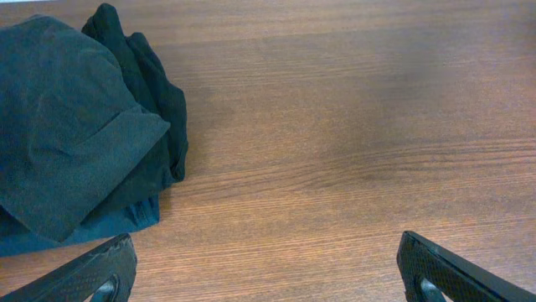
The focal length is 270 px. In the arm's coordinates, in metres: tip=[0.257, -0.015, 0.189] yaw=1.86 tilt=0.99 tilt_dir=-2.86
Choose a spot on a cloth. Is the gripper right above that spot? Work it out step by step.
Cloth: at (80, 133)
Spot straight below the gripper: (266, 288)
Gap right in the image ≈ -0.177 m
Gap up in the image ≈ 0.124 m
Image right, in the arm's axes = (cos(yaw), sin(yaw)) = (cos(1.86), sin(1.86)) = (-0.285, 0.958)
Image up, in the arm's axes = (-sin(yaw), cos(yaw)) = (-0.958, -0.285)
Move = gap right · image right + gap up · image up = -0.177 · (-0.285, 0.958) + 0.124 · (-0.958, -0.285) = (-0.068, -0.205) m
Goal = tip + move = (0.257, -0.015) + (-0.068, -0.205) = (0.189, -0.220) m
Distance to move = √((-0.068)² + (-0.205)²) = 0.216 m
Lined up (within 0.02 m)? 0.216 ≥ 0.02, so no
